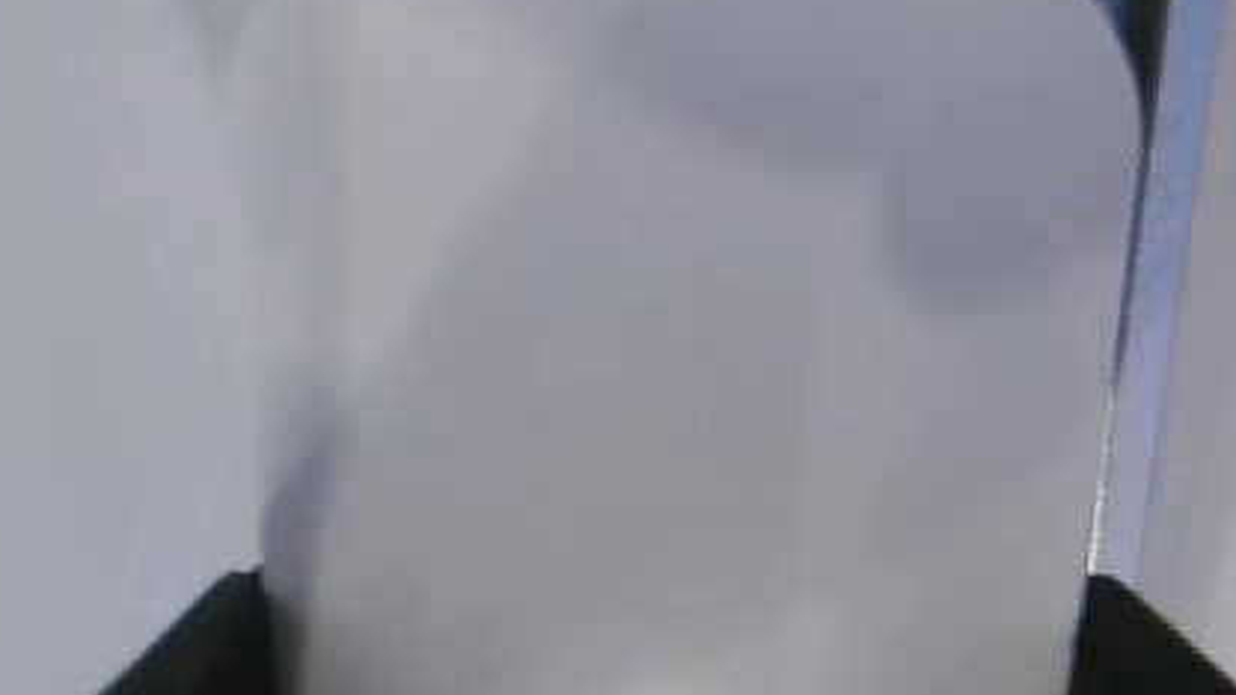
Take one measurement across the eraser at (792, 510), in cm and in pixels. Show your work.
Physical span ≈ 6.0 cm
Edge pixels: (265, 510), (1088, 510)
Span in pixels = 1088 - 265 = 823 px
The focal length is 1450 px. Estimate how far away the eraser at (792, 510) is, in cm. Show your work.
Distance from the camera = focal length × physical span / span in pixels = 1450 × 6.0 / 823 = 10.6 cm
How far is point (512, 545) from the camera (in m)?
0.107
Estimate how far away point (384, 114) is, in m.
0.097
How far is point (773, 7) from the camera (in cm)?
9.5
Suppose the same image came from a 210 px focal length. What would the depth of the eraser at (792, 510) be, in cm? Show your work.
Distance from the camera = focal length × physical span / span in pixels = 210 × 6.0 / 823 = 1.5 cm
